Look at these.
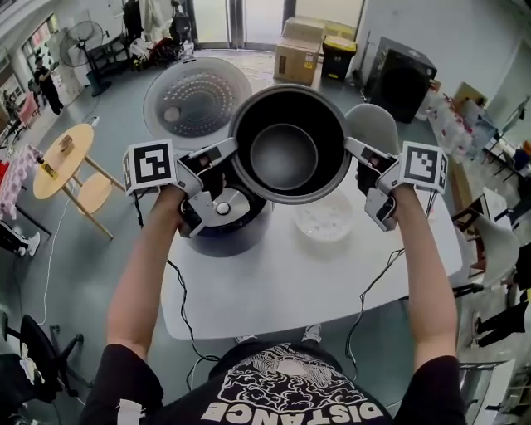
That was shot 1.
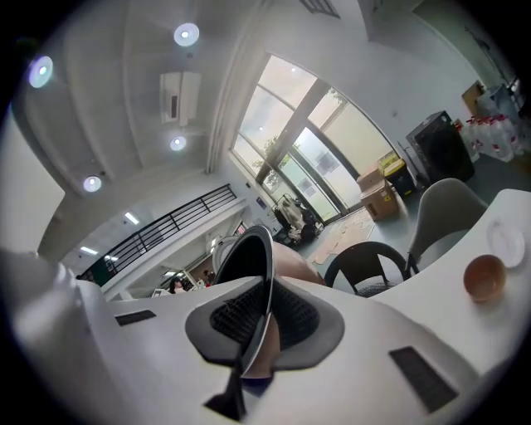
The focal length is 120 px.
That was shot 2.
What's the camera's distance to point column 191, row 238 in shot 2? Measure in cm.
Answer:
about 421 cm
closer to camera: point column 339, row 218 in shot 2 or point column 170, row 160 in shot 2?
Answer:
point column 339, row 218 in shot 2
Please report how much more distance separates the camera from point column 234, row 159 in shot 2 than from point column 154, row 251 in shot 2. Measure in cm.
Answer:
about 161 cm
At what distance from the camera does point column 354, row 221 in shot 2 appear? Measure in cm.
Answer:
about 256 cm
